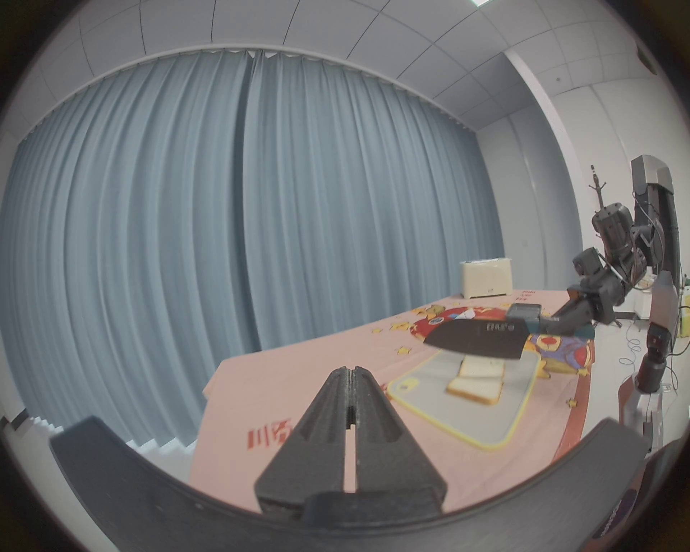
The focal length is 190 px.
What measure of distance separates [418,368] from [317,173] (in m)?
1.133

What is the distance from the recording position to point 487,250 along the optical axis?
198.5 cm

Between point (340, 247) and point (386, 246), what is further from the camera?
point (386, 246)

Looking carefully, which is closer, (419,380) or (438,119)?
(419,380)

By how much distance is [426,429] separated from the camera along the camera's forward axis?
0.180 metres

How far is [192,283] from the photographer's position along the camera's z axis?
29.93 inches

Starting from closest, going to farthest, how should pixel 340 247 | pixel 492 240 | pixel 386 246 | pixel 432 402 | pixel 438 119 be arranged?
pixel 432 402
pixel 340 247
pixel 386 246
pixel 438 119
pixel 492 240

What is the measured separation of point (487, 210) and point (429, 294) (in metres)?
1.693

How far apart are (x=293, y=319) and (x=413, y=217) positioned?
1157 millimetres

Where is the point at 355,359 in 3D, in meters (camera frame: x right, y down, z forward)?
(0.026, 0.192, 0.403)

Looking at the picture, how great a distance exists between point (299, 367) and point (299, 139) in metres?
1.280

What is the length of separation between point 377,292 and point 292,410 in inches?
40.93

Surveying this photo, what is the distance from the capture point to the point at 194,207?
0.762 metres

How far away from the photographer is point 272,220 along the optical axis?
96.7 cm

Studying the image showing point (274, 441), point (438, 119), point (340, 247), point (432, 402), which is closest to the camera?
point (274, 441)

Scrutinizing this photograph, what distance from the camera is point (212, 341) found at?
31.45 inches

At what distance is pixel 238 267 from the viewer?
878mm

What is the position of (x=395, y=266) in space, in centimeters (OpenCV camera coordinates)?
(37.7, -6.3, 133.3)

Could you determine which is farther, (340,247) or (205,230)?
(340,247)

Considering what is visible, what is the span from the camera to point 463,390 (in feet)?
0.717

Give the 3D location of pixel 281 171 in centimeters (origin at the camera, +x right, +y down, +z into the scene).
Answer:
(-35.4, -59.2, 95.6)

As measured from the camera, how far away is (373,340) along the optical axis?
1.624 feet

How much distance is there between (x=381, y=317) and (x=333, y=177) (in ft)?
3.217
